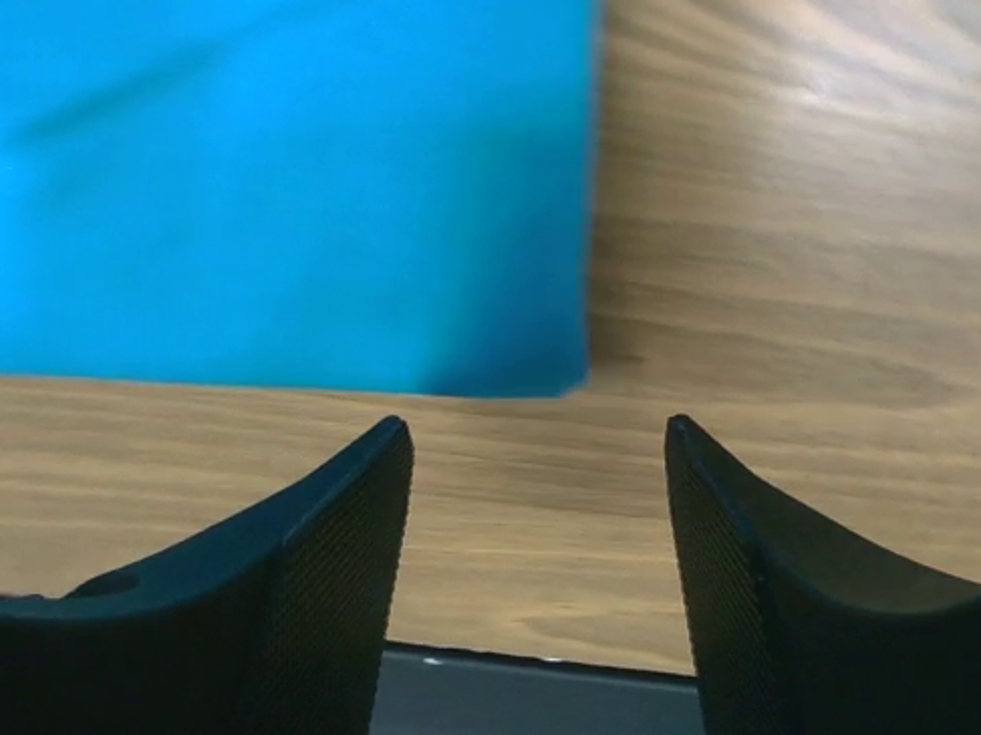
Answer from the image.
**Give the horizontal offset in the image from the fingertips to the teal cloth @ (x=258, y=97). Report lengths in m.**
Left 0.045 m

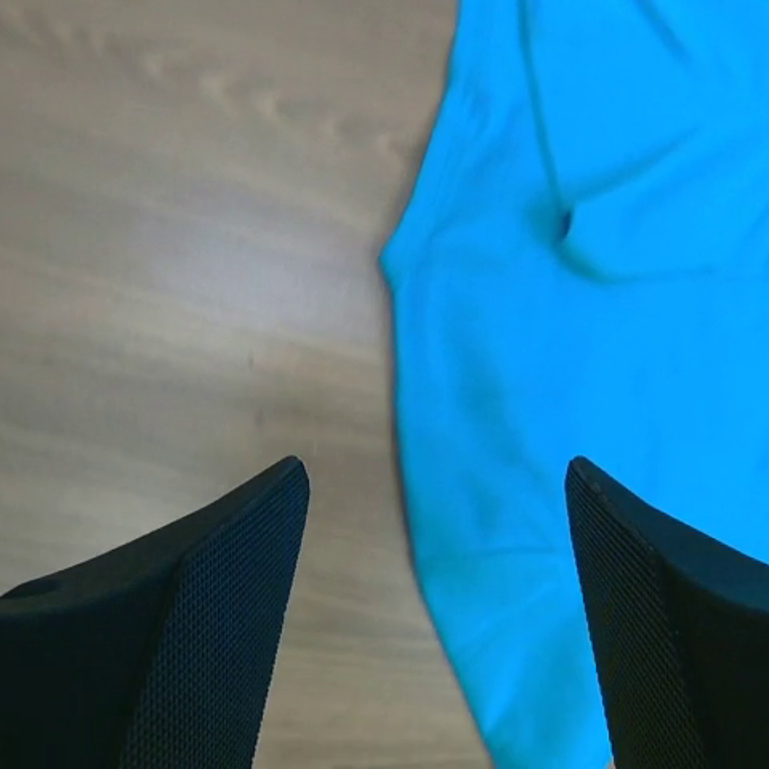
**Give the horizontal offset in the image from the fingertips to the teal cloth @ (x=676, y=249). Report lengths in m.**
Right 0.112 m

